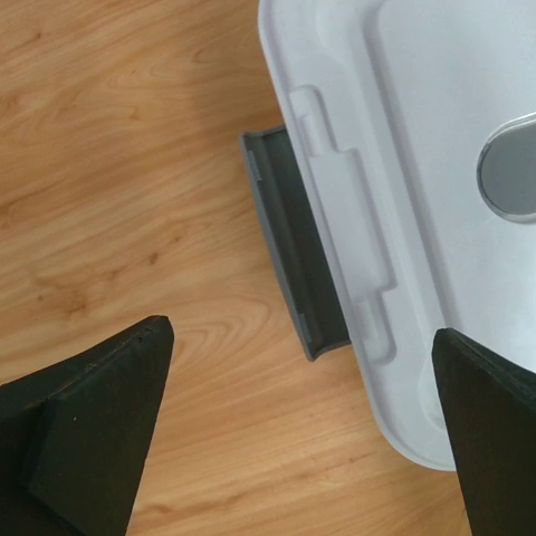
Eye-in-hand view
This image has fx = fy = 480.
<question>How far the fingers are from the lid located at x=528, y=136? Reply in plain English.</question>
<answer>The gap from the gripper tips to the lid located at x=528, y=136 is around 106 millimeters.</answer>
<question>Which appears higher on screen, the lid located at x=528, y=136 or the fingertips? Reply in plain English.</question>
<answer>In the camera image, the lid located at x=528, y=136 appears higher than the fingertips.</answer>
